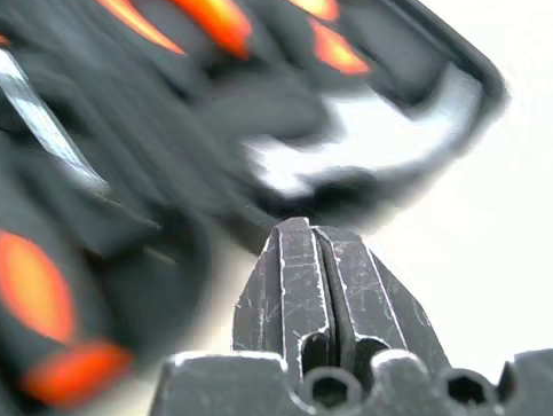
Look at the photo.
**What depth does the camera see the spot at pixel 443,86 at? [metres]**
~0.194 m

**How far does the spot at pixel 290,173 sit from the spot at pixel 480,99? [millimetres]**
~98 mm

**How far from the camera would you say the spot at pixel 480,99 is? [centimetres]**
~19.3 cm

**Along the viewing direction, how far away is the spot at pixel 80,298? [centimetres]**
~12.1 cm

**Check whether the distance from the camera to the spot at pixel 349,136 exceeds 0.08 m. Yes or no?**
yes

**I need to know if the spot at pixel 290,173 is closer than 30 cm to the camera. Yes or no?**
yes

